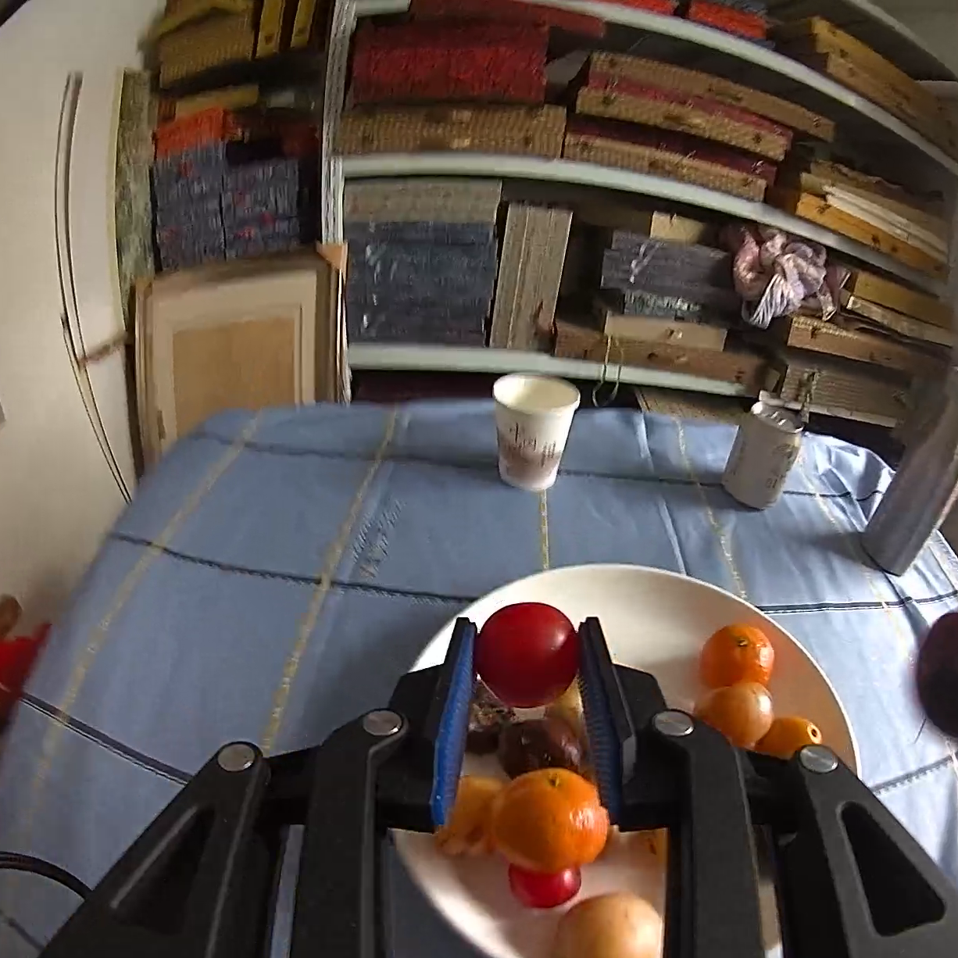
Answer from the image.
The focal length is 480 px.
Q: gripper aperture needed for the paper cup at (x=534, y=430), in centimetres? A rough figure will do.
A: Approx. 6 cm
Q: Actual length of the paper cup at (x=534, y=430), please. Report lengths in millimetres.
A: Approx. 103 mm
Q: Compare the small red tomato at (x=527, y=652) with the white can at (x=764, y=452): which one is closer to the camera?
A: The small red tomato
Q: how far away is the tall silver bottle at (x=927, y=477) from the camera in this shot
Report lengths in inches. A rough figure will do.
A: Approx. 13 in
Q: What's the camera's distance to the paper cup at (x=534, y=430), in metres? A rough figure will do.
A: Approx. 0.39 m
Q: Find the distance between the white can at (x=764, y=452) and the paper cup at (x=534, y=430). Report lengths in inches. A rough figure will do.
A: Approx. 8 in
